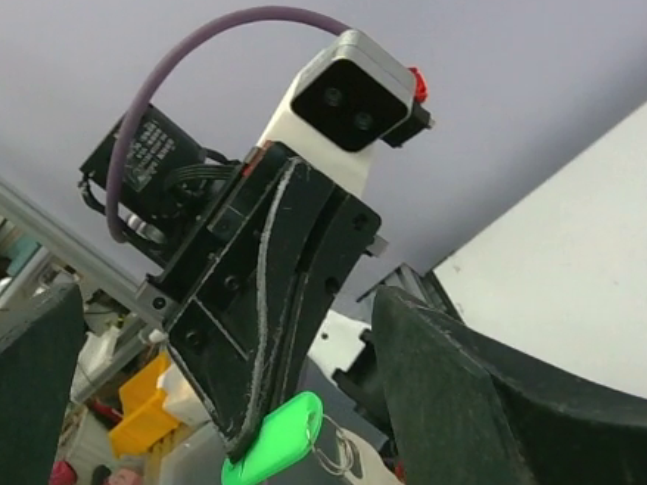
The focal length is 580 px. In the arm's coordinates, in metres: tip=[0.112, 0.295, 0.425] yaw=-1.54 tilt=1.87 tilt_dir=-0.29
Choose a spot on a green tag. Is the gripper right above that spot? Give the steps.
Green tag: at (289, 432)
Going straight down, the gripper lands: below the picture
Offset right in the picture ≈ -0.023 m
Offset up in the picture ≈ 0.004 m
Picture right, in the arm's axes = (cos(yaw), sin(yaw)) = (cos(-1.54), sin(-1.54)) = (0.031, -1.000)
Picture up, in the arm's axes = (-sin(yaw), cos(yaw)) = (1.000, 0.031)
Move = offset right × picture right + offset up × picture up = -0.023 × (0.031, -1.000) + 0.004 × (1.000, 0.031) = (0.003, 0.023) m
New position = tip + move = (0.112, 0.295) + (0.003, 0.023) = (0.115, 0.318) m
Length of the move = √(0.003² + 0.023²) = 0.023 m
Lined up (within 0.02 m)? 0.023 ≥ 0.02, so no
